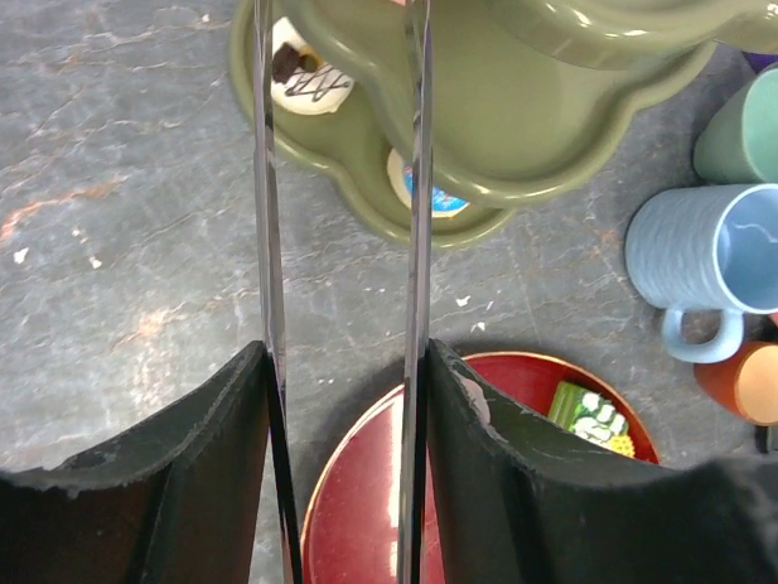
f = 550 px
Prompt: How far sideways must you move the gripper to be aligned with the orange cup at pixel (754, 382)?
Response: Right by 31.1 centimeters

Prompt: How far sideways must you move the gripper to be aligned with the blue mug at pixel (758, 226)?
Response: Right by 31.3 centimeters

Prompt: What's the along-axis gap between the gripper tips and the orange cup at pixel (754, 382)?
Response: Around 12.2 centimeters

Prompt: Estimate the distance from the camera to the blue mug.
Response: Around 41.3 centimeters

